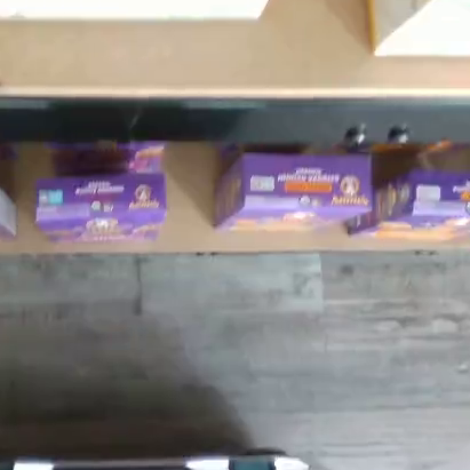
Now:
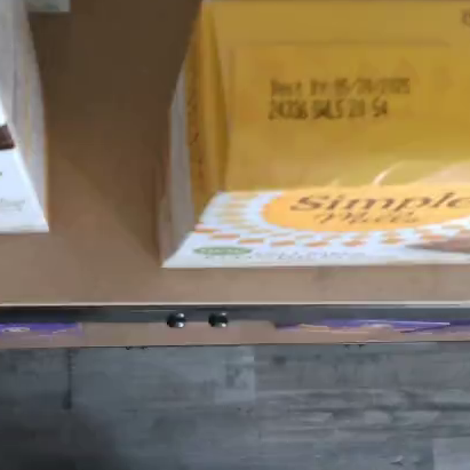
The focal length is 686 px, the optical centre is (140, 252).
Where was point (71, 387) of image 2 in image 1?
[141, 293]
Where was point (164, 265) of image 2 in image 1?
[375, 50]
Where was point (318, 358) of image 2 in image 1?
[386, 268]
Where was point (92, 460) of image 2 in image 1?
[161, 364]
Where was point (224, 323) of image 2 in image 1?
[406, 135]
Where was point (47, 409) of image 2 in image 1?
[117, 315]
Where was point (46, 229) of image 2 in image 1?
[258, 14]
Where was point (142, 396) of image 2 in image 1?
[210, 303]
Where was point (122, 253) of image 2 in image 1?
[332, 41]
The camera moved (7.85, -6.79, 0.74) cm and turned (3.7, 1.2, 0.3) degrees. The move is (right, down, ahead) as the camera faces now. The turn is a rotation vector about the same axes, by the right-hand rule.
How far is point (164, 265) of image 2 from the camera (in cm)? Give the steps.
Same point in image 1: (375, 50)
Lens distortion: small
Without the rotation = (375, 50) rotated by (-3.7, -1.2, -0.3) degrees = (354, 97)
Parallax in x = 354 - 164 = 190 px
Pixels from centre = 354 - 140 = 214 px
Depth = (focal length · move right - pixels from centre · move ahead) / parallax = (686 · 7.85 - 214 · 0.74) / 190 = (5385.1 - 158.36) / 190 = 5226.74 / 190 = 27.5 cm
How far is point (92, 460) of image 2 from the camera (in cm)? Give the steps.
Same point in image 1: (161, 364)
Lens distortion: small
Without the rotation = (161, 364) rotated by (-3.7, -1.2, -0.3) degrees = (148, 410)
Parallax in x = 148 - 92 = 56 px
Pixels from centre = 148 - 140 = 8 px
Depth = (focal length · move right - pixels from centre · move ahead) / parallax = (686 · 7.85 - 8 · 0.74) / 56 = (5385.1 - 5.92) / 56 = 5379.18 / 56 = 96.1 cm
